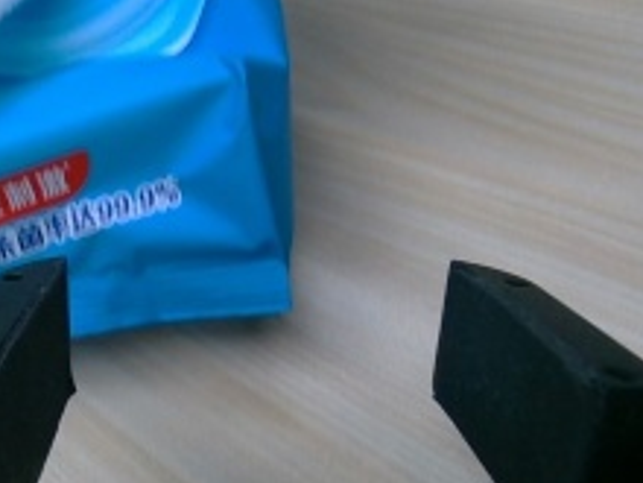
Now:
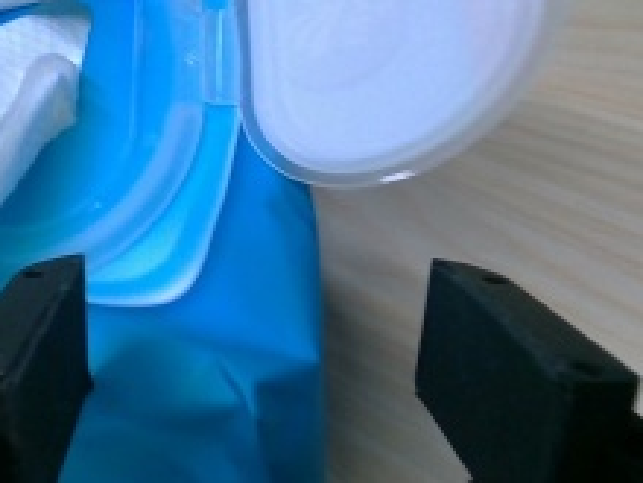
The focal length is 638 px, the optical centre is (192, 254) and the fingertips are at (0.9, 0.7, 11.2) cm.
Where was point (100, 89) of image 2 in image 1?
out of view
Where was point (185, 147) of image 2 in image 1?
out of view
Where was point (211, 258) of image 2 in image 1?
[204, 24]
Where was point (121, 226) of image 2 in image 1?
[126, 17]
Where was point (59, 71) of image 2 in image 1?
out of view
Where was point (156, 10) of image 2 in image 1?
out of view
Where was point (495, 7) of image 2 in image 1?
out of view
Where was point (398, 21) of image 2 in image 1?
out of view
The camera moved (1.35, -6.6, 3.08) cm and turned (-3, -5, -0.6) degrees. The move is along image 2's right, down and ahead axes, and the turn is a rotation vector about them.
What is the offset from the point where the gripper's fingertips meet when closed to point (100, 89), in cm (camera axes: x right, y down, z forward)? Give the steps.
In image 1: out of view, so can't triangulate
Depth ≈ 15.3 cm
Right of the camera = (x - centre x) × depth / focal length = (100 - 192) × 15.3 / 638 = -2.2 cm
Down from the camera = (y - centre y) × depth / focal length = (89 - 254) × 15.3 / 638 = -4.0 cm
From the fingertips = (right, down, depth) - fingertips = (-2.2, -4.0, 15.3) - (0.9, 0.7, 11.2) = (-3.1, -4.7, 4.1) cm
Is that point where the fingertips would close? no
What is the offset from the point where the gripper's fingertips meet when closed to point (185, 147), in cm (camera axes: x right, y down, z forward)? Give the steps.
In image 1: out of view, so can't triangulate
Depth ≈ 13.3 cm
Right of the camera = (x - centre x) × depth / focal length = (185 - 192) × 13.3 / 638 = -0.1 cm
Down from the camera = (y - centre y) × depth / focal length = (147 - 254) × 13.3 / 638 = -2.2 cm
From the fingertips = (right, down, depth) - fingertips = (-0.1, -2.2, 13.3) - (0.9, 0.7, 11.2) = (-1.0, -2.9, 2.1) cm
Is that point where the fingertips would close? no
